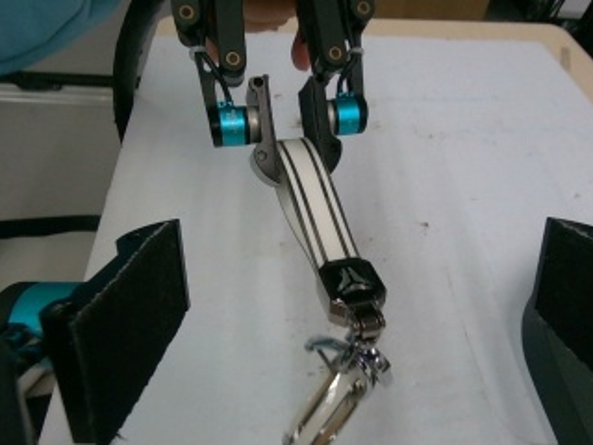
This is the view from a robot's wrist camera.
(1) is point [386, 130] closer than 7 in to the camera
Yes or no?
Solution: no
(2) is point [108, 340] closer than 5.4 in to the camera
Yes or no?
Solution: yes
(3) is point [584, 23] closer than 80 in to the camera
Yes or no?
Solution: yes
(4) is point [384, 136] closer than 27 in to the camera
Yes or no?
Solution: yes
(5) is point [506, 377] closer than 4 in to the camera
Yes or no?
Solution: no
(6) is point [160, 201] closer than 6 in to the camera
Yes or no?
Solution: no
